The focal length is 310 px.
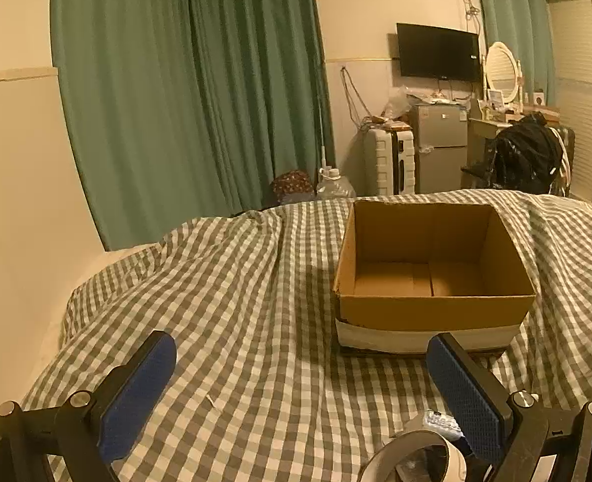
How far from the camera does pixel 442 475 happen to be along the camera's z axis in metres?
0.176

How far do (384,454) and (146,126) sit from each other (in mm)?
1385

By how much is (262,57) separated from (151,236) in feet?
5.417

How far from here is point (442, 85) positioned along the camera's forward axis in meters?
1.983

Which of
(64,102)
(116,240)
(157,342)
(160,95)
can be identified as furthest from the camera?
(160,95)

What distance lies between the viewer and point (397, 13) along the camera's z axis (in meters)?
1.764

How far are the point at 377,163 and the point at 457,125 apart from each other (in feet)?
2.173

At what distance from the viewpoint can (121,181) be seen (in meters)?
0.977

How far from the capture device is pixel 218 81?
6.681ft

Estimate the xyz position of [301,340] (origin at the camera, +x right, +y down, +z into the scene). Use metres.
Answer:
(0.006, 0.111, 0.330)

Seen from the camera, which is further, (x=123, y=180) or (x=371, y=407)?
(x=123, y=180)

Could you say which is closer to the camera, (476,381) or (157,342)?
(476,381)

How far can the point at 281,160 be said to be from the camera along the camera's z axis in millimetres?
2405

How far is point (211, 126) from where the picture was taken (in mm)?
2115

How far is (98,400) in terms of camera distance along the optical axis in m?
0.062

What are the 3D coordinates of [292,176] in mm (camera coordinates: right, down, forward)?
(-32, -504, 2347)

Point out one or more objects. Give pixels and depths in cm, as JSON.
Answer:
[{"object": "white tape roll", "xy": [412, 479], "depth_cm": 18.7}, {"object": "suitcase", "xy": [387, 160], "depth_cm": 186.6}, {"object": "small fridge", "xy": [441, 145], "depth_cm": 184.7}]

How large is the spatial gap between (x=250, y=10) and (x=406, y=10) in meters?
1.199
